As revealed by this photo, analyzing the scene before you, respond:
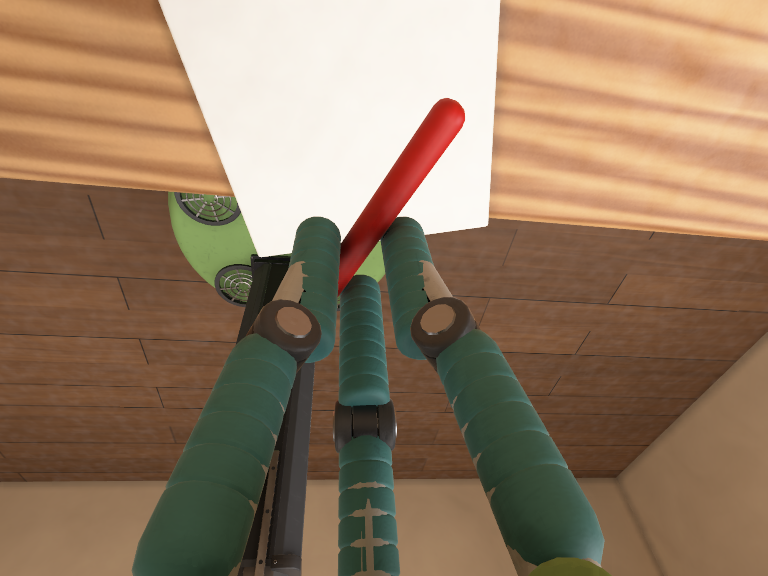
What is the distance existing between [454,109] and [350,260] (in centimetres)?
5.2

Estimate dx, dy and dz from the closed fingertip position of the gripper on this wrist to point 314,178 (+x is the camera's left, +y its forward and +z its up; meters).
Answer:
(0.040, 0.158, 0.071)

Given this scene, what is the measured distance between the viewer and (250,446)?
0.066 meters

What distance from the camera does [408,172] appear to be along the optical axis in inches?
4.41

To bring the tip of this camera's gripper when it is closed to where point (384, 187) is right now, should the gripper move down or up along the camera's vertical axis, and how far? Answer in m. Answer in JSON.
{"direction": "up", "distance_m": 0.024}

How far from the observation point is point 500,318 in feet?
5.018

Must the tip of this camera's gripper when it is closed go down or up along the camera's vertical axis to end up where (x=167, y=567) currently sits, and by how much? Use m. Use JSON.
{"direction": "down", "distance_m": 0.038}

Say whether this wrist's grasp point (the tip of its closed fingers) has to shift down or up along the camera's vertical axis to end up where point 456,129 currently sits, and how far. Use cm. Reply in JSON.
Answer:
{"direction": "up", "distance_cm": 3.6}

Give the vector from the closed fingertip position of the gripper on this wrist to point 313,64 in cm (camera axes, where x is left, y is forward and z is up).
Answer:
(3.3, 11.2, 12.4)

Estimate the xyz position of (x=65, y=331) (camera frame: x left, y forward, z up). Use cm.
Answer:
(107.9, 142.5, -14.7)

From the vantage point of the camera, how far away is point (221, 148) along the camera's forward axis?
270 mm

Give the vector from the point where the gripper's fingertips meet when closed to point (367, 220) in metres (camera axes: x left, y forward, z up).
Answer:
(-0.002, -0.008, 0.015)

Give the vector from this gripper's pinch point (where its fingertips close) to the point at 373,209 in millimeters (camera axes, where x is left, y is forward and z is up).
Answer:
(-4, -10, 18)

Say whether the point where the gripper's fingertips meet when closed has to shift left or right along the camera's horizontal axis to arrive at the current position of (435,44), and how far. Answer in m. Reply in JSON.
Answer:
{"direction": "right", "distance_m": 0.036}

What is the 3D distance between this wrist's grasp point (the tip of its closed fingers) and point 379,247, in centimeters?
87.2

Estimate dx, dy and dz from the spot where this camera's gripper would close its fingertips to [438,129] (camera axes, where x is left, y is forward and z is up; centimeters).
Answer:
(-2.1, -2.5, 3.5)

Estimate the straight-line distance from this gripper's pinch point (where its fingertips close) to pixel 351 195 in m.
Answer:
0.179

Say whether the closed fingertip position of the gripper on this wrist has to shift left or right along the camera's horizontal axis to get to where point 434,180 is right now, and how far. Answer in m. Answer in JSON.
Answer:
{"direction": "right", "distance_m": 0.042}
